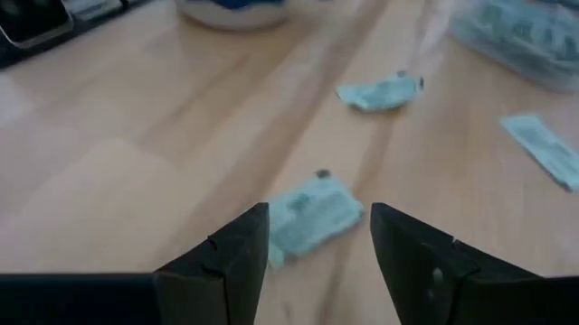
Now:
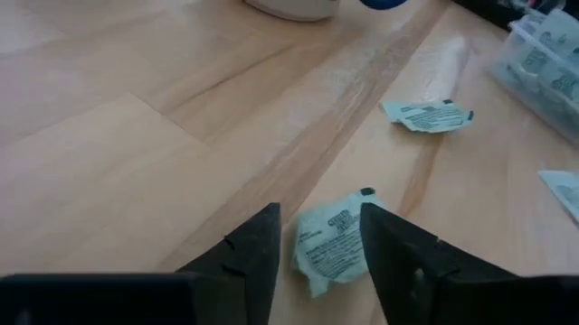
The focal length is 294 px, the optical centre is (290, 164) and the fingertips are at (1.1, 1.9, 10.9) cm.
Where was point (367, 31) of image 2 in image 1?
[322, 23]
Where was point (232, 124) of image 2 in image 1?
[198, 141]
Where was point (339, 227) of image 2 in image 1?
[297, 209]
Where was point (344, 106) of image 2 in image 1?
[300, 101]
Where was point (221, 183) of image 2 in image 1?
[194, 192]
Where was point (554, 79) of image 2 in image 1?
[513, 24]
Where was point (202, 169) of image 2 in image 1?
[176, 184]
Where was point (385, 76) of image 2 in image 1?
[342, 62]
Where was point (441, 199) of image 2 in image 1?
[397, 166]
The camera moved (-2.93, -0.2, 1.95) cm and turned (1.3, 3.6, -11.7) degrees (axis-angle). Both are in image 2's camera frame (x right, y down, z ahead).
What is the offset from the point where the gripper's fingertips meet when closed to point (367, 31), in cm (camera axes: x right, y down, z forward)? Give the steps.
Match in image 1: (322, 23)
Lens distortion: small
Without the rotation = (322, 23) rotated by (-1.3, -3.6, 11.7) degrees = (330, 39)
Parallax in x = 330 - 367 = -37 px
Pixels from centre = 330 - 290 = 40 px
Depth = (focal length · move right - pixels from centre · move ahead) / parallax = (294 · (-2.93) - 40 · 1.95) / (-37) = (-861.42 - 78) / (-37) = -939.42 / (-37) = 25.4 cm
Right of the camera = (x - centre x) · depth / focal length = (367 - 290) · 25.4 / 294 = 6.7 cm
Down from the camera = (y - centre y) · depth / focal length = (31 - 164) · 25.4 / 294 = -11.5 cm
From the fingertips = (right, down, depth) - fingertips = (6.7, -11.5, 25.4) - (1.1, 1.9, 10.9) = (5.6, -13.4, 14.5) cm
Between the fingers? no
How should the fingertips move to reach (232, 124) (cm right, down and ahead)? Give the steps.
Match in image 1: (198, 141)
Lens distortion: small
Without the rotation = (198, 141) rotated by (-1.3, -3.6, 11.7) degrees = (184, 127)
Parallax in x = 184 - 232 = -48 px
Pixels from centre = 184 - 290 = -106 px
Depth = (focal length · move right - pixels from centre · move ahead) / parallax = (294 · (-2.93) - (-106) · 1.95) / (-48) = (-861.42 - (-206.7)) / (-48) = -654.72 / (-48) = 13.6 cm
Right of the camera = (x - centre x) · depth / focal length = (232 - 290) · 13.6 / 294 = -2.7 cm
Down from the camera = (y - centre y) · depth / focal length = (124 - 164) · 13.6 / 294 = -1.9 cm
From the fingertips = (right, down, depth) - fingertips = (-2.7, -1.9, 13.6) - (1.1, 1.9, 10.9) = (-3.8, -3.8, 2.7) cm
Between the fingers? no
